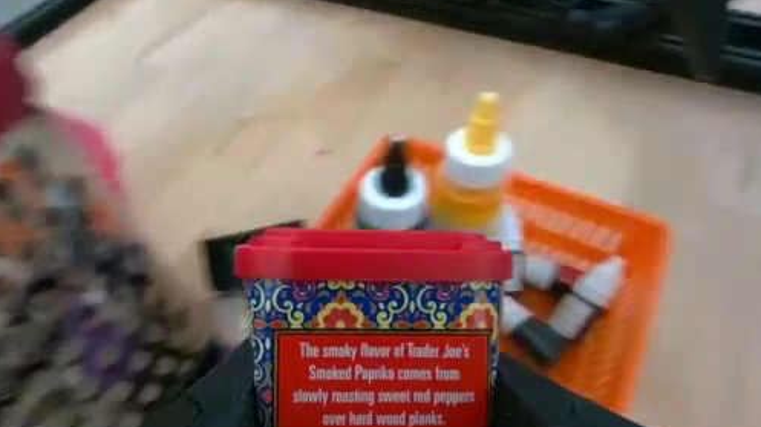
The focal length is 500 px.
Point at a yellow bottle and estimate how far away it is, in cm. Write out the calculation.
Pixel: (466, 199)
Edges: (446, 156), (508, 170)
Size in the image = √((508 - 446)² + (170 - 156)²) = 64 px
Actual size ≈ 2.7 cm
Distance = focal length · actual size / size in the image = 500 · 2.7 / 64 = 21.1 cm
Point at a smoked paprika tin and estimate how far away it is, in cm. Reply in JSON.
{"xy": [374, 300], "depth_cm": 7.4}
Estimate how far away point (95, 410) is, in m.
0.174
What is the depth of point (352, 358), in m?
0.074
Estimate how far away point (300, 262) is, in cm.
7.3
